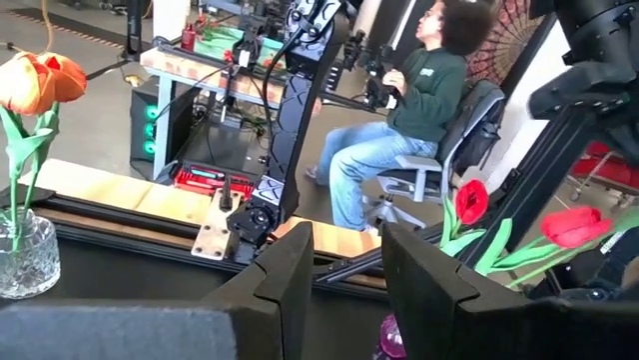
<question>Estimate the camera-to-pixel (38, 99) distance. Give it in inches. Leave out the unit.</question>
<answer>9.3</answer>
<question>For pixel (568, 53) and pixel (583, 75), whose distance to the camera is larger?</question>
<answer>pixel (568, 53)</answer>
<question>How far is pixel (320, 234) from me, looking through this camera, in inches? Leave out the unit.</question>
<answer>26.5</answer>
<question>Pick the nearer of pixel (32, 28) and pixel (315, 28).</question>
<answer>pixel (315, 28)</answer>
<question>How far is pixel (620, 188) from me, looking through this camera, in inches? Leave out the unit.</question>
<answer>157.3</answer>
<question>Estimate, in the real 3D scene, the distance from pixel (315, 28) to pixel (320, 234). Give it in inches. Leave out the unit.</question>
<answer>16.6</answer>
